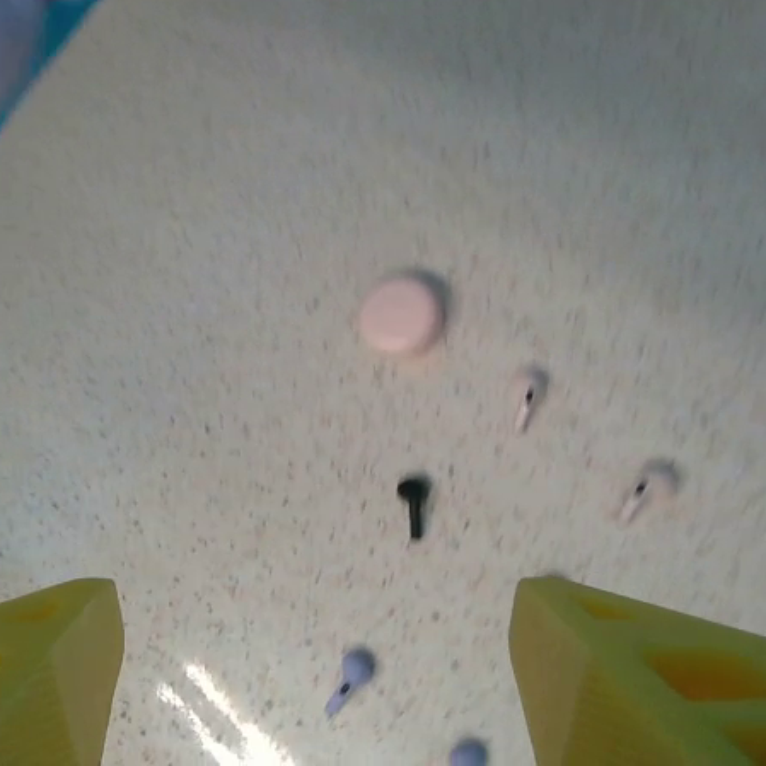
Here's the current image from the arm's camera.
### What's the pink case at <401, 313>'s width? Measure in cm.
4.7

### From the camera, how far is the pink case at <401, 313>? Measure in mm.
378

